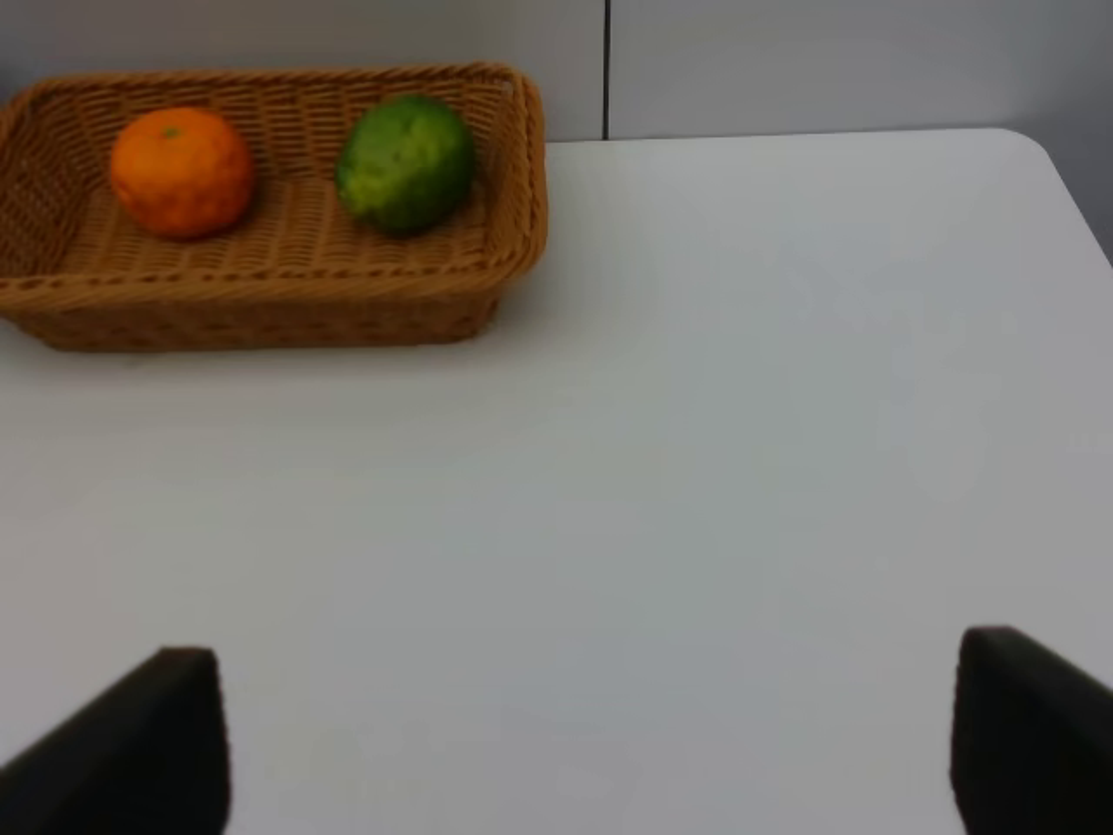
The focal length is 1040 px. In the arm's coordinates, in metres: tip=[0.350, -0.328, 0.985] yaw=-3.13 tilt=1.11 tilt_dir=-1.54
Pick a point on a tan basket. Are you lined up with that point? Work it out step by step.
Tan basket: pixel (261, 312)
Where the gripper would land if lowered vertically: below the picture
Offset right in the picture ≈ -0.153 m
Offset up in the picture ≈ 0.324 m
Picture right, in the arm's axes = (cos(yaw), sin(yaw)) = (cos(-3.13), sin(-3.13)) = (-1.000, -0.012)
Picture up, in the arm's axes = (-sin(yaw), cos(yaw)) = (0.012, -1.000)
Move = offset right × picture right + offset up × picture up = -0.153 × (-1.000, -0.012) + 0.324 × (0.012, -1.000) = (0.157, -0.322) m
Goal = tip + move = (0.350, -0.328) + (0.157, -0.322) = (0.507, -0.650) m
Distance to move = √(0.157² + (-0.322)²) = 0.358 m
Lined up (within 0.02 m)? 0.358 ≥ 0.02, so no
